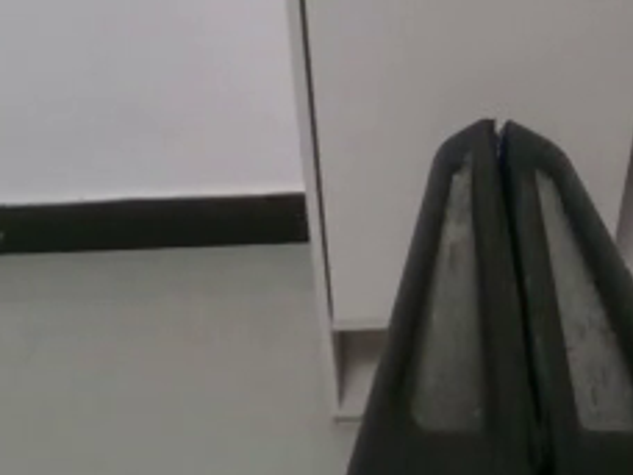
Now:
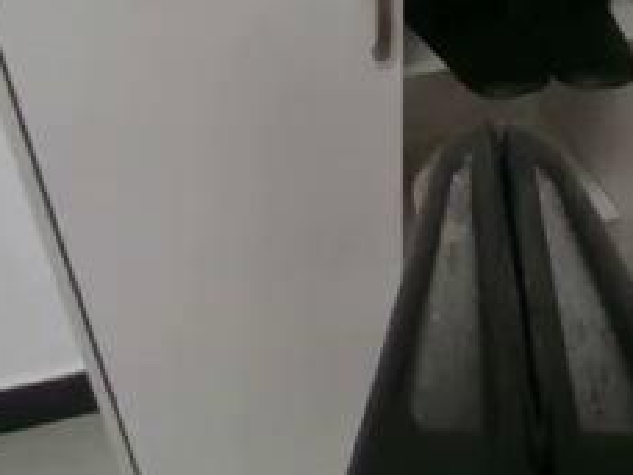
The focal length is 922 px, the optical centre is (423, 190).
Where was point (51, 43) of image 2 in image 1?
out of view
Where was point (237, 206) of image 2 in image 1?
out of view
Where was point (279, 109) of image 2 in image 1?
out of view
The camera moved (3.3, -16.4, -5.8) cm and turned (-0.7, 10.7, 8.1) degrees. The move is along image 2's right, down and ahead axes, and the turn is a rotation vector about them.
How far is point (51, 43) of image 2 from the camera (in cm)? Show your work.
Match in image 1: out of view, so can't triangulate
Depth ≈ 46.0 cm
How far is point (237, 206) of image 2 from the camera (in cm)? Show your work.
Match in image 1: out of view, so can't triangulate
Depth ≈ 56.6 cm
